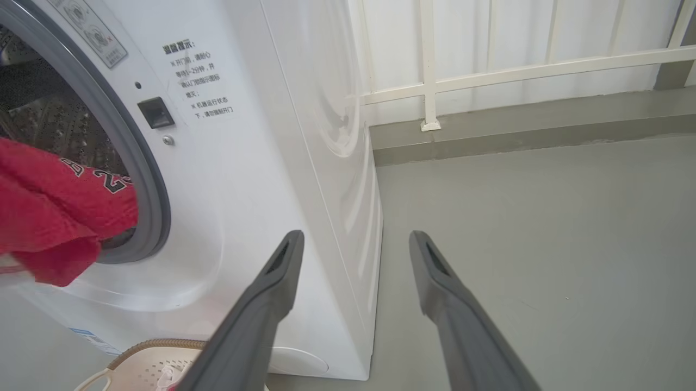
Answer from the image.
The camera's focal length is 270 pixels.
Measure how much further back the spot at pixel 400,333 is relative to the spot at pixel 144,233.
The spot at pixel 400,333 is farther by 22.0 cm.
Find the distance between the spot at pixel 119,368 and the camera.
43.8 cm from the camera.
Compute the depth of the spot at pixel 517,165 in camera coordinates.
I'd say 91.8 cm.
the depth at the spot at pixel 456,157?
It's roughly 104.0 cm from the lens.
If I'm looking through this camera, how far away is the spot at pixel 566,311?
The depth is 49.6 cm.
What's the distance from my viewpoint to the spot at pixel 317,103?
I'd estimate 29.4 cm.
